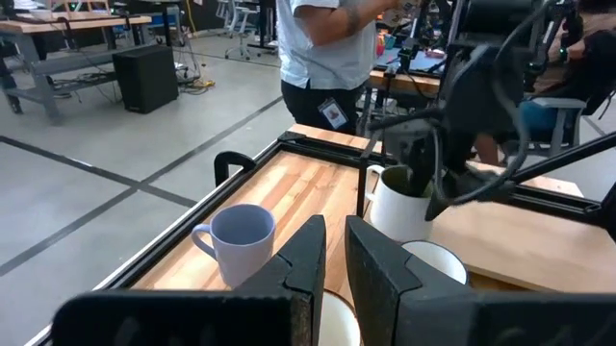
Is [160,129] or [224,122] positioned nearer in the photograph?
[160,129]

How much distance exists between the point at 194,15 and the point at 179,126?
11.264 feet

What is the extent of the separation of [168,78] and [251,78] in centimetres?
146.0

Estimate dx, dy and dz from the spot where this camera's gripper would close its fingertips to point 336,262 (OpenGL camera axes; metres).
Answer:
(0.033, -0.123, -0.400)

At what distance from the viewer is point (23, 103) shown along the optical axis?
3.181 meters

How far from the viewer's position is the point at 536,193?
687 mm

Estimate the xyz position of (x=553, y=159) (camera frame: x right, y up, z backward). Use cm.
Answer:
(48.4, 3.3, -61.1)

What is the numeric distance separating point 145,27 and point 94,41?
21.87 inches

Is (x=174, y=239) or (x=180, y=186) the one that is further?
(x=180, y=186)

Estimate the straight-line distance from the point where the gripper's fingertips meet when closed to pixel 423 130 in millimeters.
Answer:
271

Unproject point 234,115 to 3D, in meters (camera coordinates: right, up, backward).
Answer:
(-0.826, 0.656, -3.400)

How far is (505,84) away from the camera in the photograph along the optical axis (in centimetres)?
26.9

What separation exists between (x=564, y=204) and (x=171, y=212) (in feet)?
6.194

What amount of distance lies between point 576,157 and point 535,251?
23.7cm

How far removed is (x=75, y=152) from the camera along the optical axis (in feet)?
8.107

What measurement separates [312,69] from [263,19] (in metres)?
5.502

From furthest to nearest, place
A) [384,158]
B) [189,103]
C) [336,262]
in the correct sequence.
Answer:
[189,103]
[384,158]
[336,262]

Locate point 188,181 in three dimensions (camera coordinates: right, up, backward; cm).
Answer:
(-87.7, -3.8, -223.8)

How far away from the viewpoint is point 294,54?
1.041 m

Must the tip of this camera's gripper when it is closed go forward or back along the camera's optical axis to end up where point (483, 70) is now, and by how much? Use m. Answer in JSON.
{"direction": "forward", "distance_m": 0.158}

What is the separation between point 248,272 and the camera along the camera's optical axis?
43.0cm

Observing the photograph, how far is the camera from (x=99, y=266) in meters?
1.533

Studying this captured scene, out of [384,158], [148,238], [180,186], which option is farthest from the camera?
[180,186]

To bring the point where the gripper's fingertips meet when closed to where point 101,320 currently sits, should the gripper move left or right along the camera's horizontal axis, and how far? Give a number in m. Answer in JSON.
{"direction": "left", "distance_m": 0.034}

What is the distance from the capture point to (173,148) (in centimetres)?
264.8

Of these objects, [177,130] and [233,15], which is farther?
[233,15]

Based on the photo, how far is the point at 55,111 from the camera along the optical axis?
2884mm
